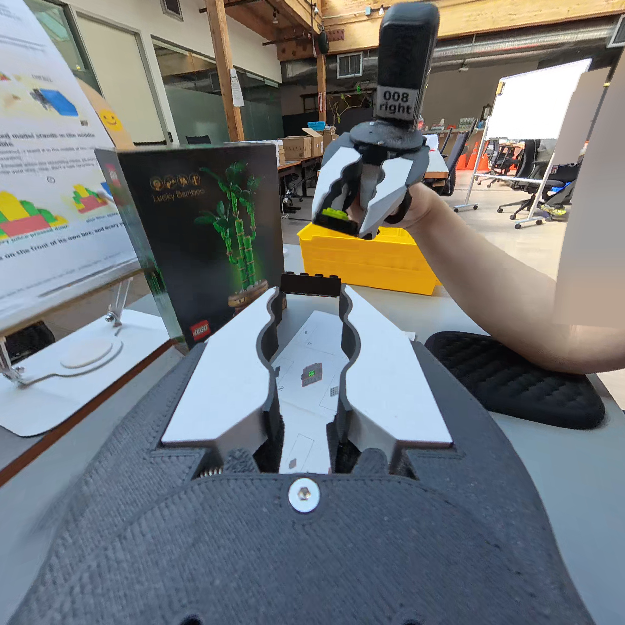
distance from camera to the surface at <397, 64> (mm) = 227
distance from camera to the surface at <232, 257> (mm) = 358
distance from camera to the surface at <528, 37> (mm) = 4932
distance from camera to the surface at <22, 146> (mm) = 266
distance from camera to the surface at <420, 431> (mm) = 65
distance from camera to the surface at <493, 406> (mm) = 296
